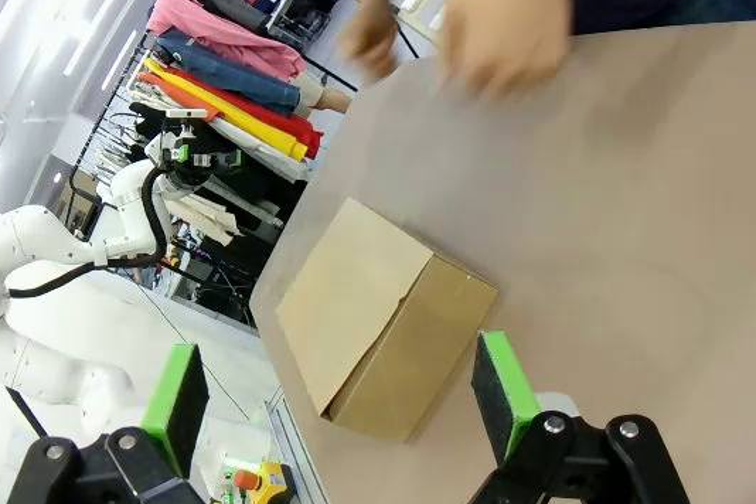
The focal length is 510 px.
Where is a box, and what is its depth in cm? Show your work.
Position in the image: (378, 315)
Endpoints: (320, 413), (423, 246)
Span in pixels = sqrt((423 - 320)^2 + (413 - 246)^2) = 196 px
Actual span ≈ 17.8 cm
Depth = focal length * actual span / span in pixels = 510 * 17.8 / 196 = 46.3 cm
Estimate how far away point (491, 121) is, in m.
0.595
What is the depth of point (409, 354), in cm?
43.4
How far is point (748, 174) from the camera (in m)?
0.266
